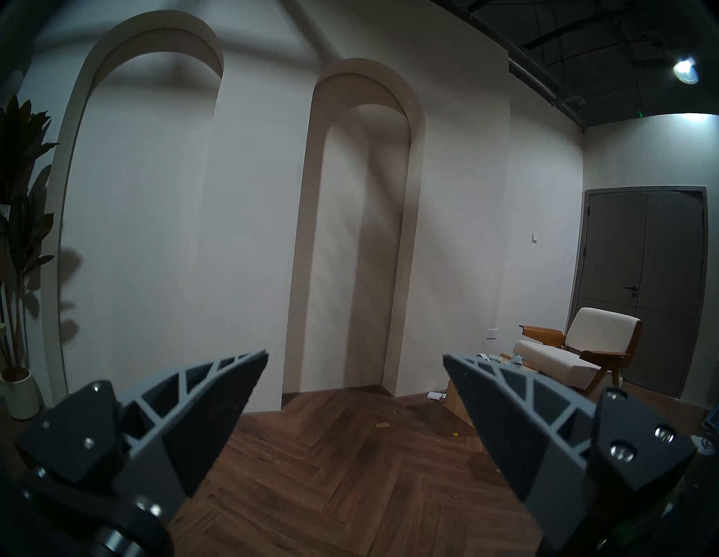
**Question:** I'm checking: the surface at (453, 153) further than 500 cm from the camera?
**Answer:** nope

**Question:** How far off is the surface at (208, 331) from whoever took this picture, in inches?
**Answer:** about 53.9 in

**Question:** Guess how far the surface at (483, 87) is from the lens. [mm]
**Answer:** about 2001 mm

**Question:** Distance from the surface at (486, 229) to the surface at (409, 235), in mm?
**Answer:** about 714 mm

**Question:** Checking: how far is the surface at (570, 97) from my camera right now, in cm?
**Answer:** about 259.0 cm

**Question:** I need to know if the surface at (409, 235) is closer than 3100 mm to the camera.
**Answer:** yep

